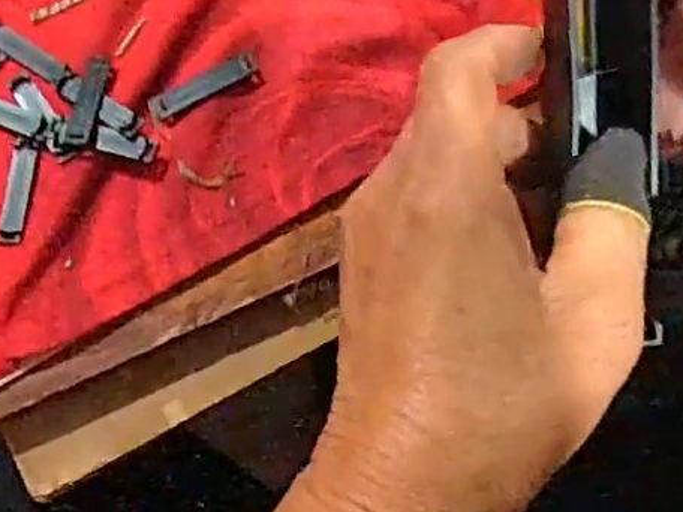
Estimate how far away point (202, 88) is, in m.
0.358
